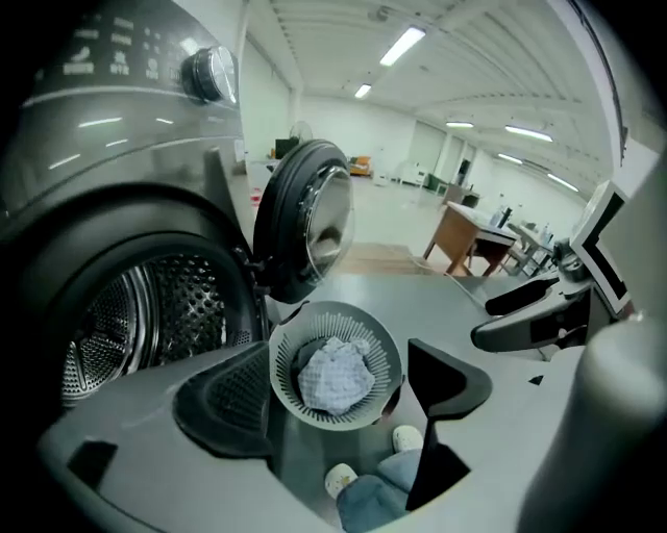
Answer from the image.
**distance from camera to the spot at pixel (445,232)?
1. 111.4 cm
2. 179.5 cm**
1

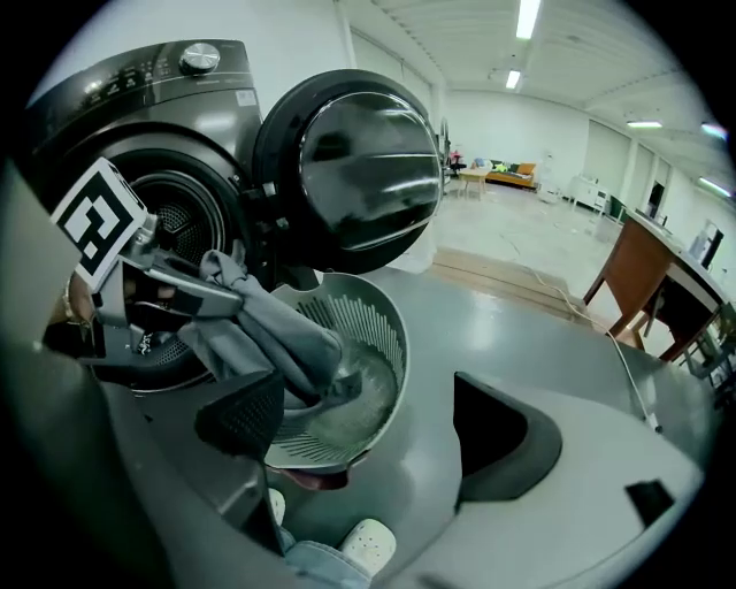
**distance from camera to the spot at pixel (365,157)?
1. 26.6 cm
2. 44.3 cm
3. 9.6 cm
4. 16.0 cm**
1

